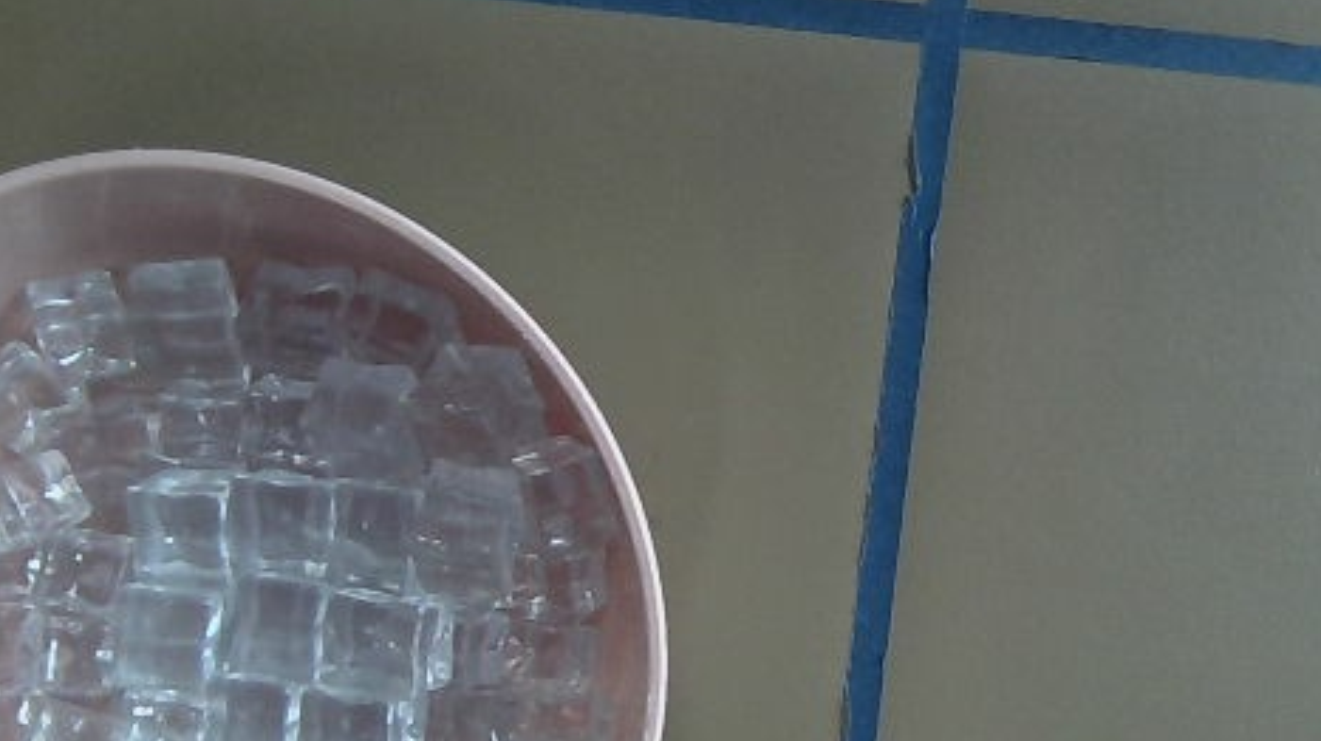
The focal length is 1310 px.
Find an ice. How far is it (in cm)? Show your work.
Pixel: (29, 496)
Edges: (3, 464), (39, 540)
Apparent size = √((39 - 3)² + (540 - 464)²) = 84 px
Physical size ≈ 2.0 cm
Depth = focal length × physical size / apparent size = 1310 × 2.0 / 84 = 31.2 cm
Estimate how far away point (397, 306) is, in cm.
30.6
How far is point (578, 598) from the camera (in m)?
0.306
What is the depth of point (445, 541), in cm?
30.7
